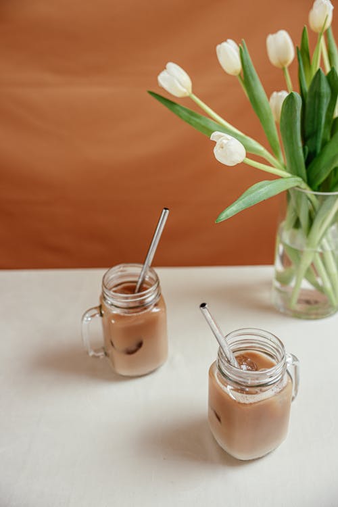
Question: Which lies at a shorter distance from the camera: the green stem located at (236, 131) or the iced coffee drink located at (250, 397)?
Answer: The iced coffee drink.

Question: Please tell me the depth of the green leaf located at (259, 100) as seen from the camera. Measure in mm.
Answer: 1087 millimetres.

Question: how long is the iced coffee drink located at (250, 397)
Measure in mm.
Answer: 136 millimetres.

Question: How far should the jaws open to grab the jar rim located at (261, 346), in mm?
Answer: 72 millimetres.

